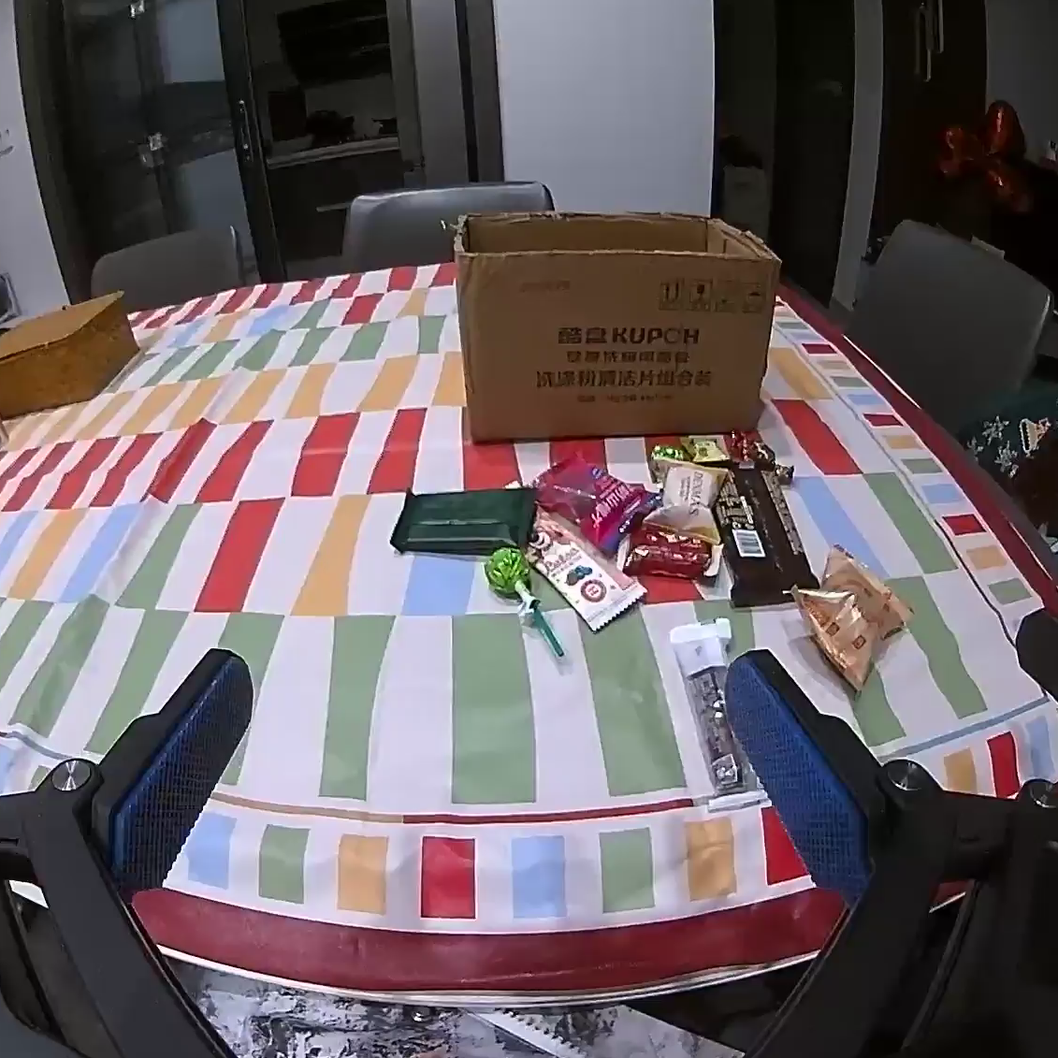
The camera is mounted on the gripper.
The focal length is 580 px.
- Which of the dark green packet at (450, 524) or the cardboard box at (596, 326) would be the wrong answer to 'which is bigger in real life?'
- the dark green packet
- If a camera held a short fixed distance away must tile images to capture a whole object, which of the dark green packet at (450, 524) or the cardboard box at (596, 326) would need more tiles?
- the cardboard box
